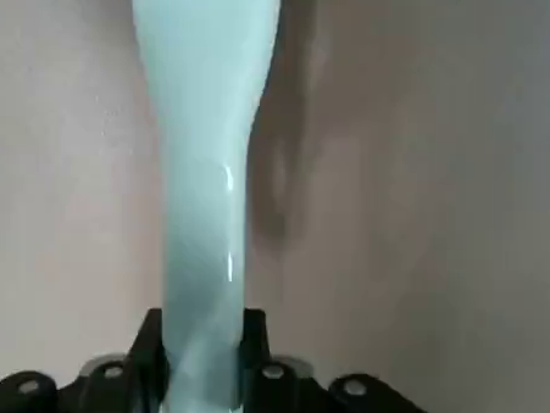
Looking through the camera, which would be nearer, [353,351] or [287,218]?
[287,218]

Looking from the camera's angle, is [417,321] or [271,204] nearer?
[271,204]

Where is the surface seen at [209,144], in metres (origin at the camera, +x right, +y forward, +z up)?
(-0.018, 0.126, 0.017)

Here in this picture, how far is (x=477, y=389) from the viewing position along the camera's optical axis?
0.29 metres

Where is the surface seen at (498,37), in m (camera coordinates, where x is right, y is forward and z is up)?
(0.082, 0.179, 0.063)

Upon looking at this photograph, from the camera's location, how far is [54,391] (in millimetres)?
106

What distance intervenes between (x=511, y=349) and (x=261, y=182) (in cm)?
17.2

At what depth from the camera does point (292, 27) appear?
0.566ft

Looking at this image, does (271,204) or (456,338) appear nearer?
(271,204)

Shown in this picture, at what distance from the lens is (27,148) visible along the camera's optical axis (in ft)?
0.64

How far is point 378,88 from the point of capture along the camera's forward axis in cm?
18.8

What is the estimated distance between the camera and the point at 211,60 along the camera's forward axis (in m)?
0.12

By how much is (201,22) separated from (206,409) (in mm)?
108

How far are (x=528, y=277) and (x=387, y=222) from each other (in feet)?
0.26

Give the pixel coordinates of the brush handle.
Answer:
(204, 126)

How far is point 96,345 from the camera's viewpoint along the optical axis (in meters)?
0.26

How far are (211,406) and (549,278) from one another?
0.611 ft

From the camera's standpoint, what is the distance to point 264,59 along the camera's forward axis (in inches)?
4.94
